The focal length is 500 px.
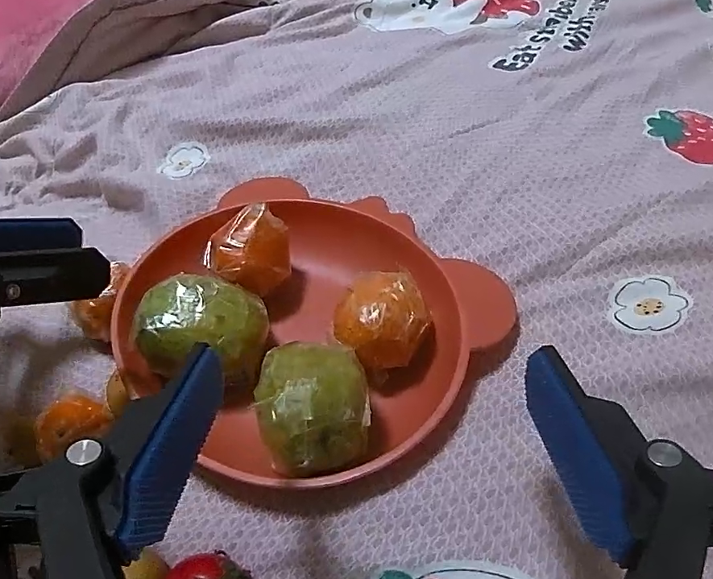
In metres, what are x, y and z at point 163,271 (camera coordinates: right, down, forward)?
(-0.093, -0.007, 0.226)

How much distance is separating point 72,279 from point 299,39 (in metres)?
0.319

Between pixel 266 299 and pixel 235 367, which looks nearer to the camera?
pixel 235 367

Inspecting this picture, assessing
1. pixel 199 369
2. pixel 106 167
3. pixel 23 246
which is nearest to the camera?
pixel 199 369

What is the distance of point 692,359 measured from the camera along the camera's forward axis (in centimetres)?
15.5

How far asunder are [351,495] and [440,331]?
71 millimetres

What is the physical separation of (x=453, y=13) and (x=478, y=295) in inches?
12.67

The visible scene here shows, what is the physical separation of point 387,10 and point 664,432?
403 mm

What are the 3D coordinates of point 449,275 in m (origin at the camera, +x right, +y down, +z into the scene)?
(0.038, -0.005, 0.201)

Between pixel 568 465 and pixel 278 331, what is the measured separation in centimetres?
14.7

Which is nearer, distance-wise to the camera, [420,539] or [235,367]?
[420,539]

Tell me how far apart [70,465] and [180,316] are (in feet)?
0.379

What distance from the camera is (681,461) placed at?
6.7 cm

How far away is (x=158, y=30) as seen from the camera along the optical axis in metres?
0.407

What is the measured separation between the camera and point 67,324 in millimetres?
227

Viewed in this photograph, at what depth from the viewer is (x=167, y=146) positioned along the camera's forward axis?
29.9 centimetres

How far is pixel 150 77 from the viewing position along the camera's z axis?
1.235 ft

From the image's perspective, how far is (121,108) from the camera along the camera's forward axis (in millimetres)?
319

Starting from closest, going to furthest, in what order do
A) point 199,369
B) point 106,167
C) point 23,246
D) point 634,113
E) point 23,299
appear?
point 199,369 < point 23,299 < point 23,246 < point 634,113 < point 106,167

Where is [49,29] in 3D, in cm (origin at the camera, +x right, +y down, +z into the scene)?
(-30.7, -24.3, 36.6)

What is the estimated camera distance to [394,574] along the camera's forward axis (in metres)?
0.141

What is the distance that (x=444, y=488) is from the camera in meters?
0.153

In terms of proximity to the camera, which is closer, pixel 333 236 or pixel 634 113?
pixel 333 236
